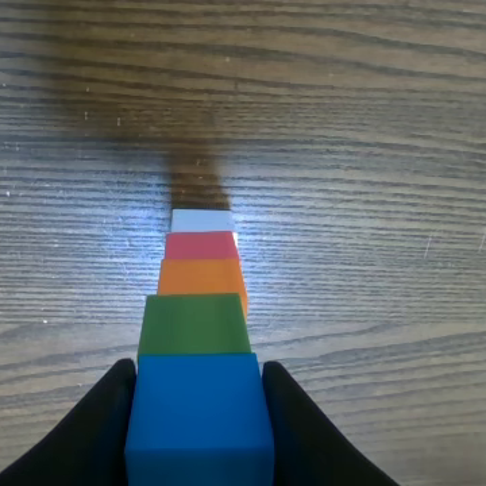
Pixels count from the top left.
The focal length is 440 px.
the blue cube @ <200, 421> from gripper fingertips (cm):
2.2
